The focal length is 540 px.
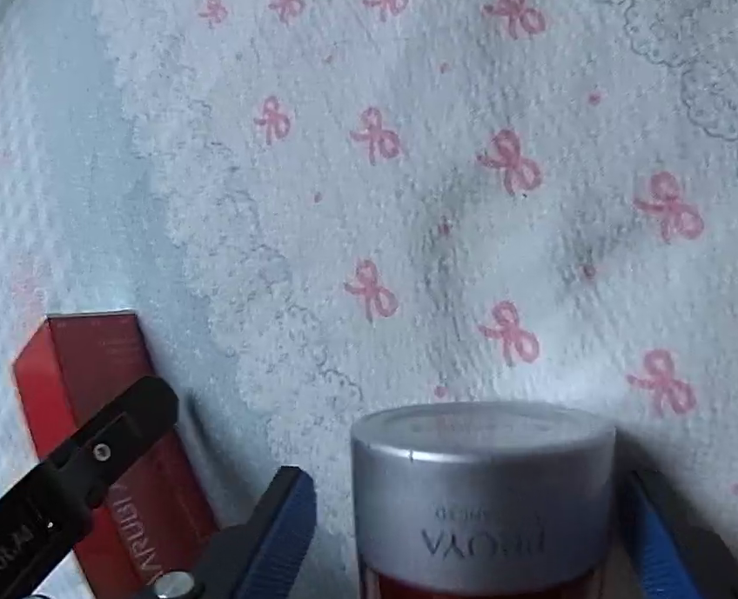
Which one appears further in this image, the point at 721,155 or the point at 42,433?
the point at 42,433

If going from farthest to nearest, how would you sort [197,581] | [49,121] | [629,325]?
[49,121] → [629,325] → [197,581]

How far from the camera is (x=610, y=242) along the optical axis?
0.107 metres

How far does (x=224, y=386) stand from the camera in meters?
0.164

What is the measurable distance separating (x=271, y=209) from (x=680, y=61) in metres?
0.114

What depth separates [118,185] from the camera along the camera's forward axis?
192 mm

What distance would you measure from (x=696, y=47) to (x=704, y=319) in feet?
0.205

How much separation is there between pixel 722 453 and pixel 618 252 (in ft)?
0.167

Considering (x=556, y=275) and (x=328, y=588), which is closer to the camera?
(x=556, y=275)

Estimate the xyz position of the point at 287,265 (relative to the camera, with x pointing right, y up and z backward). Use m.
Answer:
(-0.023, 0.010, -0.150)

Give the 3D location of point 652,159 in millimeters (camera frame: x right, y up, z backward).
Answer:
(60, 32, -101)

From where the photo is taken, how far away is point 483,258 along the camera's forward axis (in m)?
0.122

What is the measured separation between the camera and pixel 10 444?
10.03 inches

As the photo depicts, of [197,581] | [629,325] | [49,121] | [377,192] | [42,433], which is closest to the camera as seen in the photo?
[197,581]

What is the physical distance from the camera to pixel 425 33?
0.128 meters

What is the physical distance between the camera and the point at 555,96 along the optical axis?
0.365ft

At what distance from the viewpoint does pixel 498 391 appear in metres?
0.121

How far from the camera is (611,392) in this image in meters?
0.107

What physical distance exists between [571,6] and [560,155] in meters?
0.039

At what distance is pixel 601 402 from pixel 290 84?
4.80 inches

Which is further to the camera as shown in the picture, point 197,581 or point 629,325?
point 629,325

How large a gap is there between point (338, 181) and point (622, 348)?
3.28 inches

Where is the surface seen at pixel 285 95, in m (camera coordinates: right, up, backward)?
(-0.026, 0.060, -0.150)
